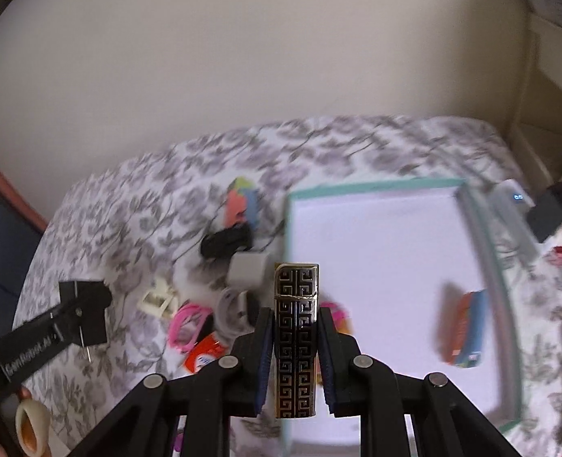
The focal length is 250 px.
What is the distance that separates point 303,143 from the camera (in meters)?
0.404

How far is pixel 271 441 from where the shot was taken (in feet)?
0.579

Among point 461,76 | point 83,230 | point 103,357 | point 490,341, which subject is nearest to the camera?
point 490,341

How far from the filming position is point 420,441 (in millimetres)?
47

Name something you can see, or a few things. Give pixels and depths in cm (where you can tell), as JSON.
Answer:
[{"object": "shallow tray", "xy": [373, 188], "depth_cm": 28.8}, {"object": "white band", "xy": [232, 308]}, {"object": "white block", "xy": [248, 268], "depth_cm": 26.5}, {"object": "multicoloured block", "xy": [241, 203], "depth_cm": 33.4}, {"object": "orange tube", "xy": [202, 354], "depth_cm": 22.3}, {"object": "pink band", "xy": [188, 326]}]

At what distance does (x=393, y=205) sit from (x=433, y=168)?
0.339 feet

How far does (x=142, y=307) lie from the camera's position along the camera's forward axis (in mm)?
268

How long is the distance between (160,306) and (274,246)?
0.525 ft

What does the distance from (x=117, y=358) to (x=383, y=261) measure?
378mm

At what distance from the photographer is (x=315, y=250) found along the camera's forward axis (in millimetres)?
282

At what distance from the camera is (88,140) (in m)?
0.556

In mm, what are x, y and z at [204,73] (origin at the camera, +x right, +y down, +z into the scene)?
(-152, -308, 409)

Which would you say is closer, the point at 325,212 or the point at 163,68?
the point at 325,212

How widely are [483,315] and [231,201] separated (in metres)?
0.325

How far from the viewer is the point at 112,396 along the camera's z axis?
23.2 centimetres

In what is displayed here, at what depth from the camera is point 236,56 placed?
378 millimetres

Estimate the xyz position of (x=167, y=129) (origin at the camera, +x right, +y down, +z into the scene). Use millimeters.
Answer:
(-271, -240, 521)

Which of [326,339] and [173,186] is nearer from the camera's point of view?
[326,339]
